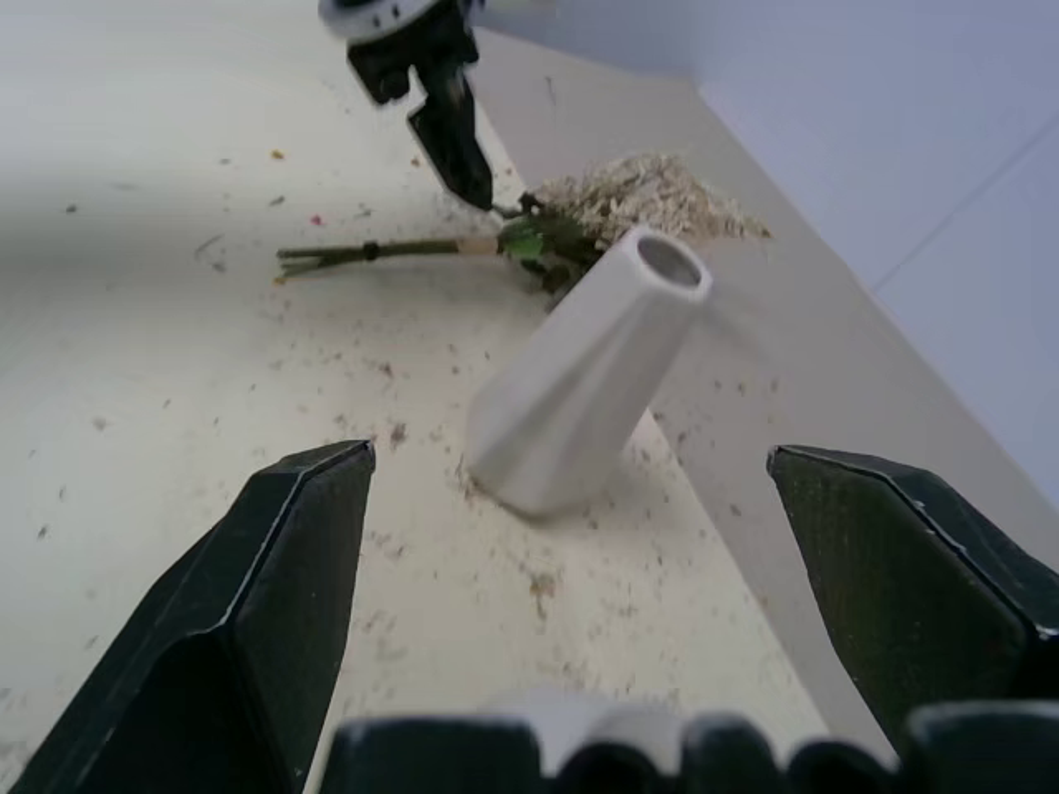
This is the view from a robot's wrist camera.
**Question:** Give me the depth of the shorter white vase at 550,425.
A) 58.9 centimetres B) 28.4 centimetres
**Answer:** B)

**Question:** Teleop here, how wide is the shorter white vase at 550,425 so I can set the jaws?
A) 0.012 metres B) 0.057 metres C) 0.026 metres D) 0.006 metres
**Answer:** B)

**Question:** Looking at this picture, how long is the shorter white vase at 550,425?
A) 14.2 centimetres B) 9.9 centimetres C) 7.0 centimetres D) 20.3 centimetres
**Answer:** A)

